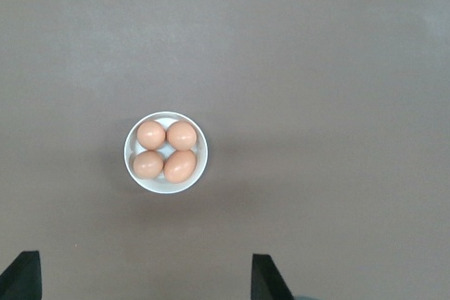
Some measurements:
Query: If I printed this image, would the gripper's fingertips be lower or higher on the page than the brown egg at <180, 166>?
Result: The gripper's fingertips are lower in the image.
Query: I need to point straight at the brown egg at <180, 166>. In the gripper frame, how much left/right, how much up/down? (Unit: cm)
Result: The gripper should go 2.5 centimetres to the right and 3.3 centimetres down.
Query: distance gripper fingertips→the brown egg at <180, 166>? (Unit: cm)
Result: The gap is 35.2 centimetres.
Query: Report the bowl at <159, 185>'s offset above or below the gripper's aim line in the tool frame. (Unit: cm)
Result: The gripper's vertical error to the bowl at <159, 185>, expressed in its own frame, is 6.2 centimetres down.
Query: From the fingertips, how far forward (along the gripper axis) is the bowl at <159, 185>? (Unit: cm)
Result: 35.9 centimetres along the approach axis.
